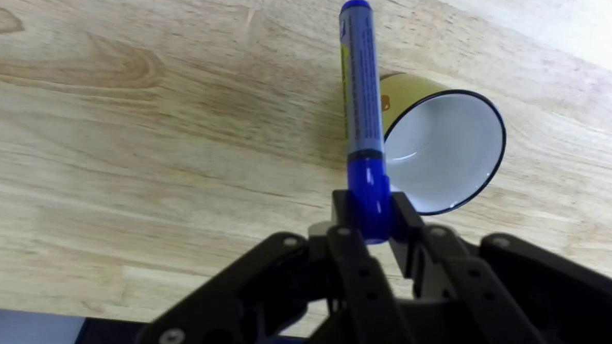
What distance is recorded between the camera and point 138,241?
0.353 metres

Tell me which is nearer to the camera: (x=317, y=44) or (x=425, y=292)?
(x=425, y=292)

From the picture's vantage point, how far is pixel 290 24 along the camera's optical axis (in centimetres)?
29.3

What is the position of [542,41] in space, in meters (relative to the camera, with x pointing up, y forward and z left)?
(0.115, 0.336, -0.209)

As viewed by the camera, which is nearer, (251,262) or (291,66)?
(251,262)

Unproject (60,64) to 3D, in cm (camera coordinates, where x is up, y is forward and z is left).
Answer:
(7.9, 27.8, 18.1)

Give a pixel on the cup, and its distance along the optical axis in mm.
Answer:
(414, 92), 266 mm

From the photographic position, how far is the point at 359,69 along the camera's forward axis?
18.1cm

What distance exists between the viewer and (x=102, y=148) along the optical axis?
0.310 m

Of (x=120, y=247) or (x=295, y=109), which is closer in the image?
(x=295, y=109)

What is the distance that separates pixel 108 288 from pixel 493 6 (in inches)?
17.09

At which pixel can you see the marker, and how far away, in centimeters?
(361,84), 17.9 centimeters

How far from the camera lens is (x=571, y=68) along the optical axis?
0.353 m

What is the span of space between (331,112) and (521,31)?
178mm

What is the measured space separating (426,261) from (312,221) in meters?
0.258

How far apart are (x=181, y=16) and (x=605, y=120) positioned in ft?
1.357

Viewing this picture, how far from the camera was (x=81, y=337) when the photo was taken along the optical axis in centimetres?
92.2

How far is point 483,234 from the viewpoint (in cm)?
42.4

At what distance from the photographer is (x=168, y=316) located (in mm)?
88
